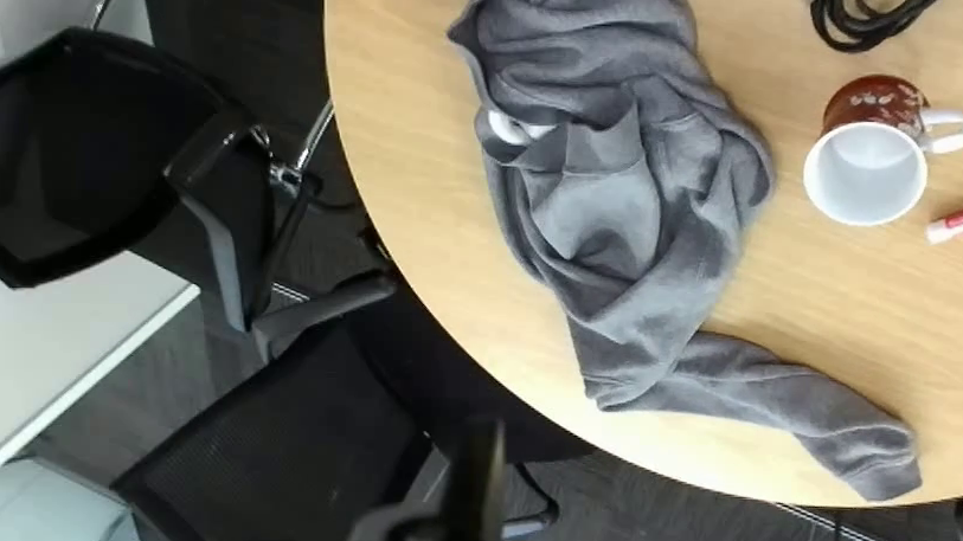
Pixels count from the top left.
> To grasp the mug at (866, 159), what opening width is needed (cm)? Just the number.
9.0
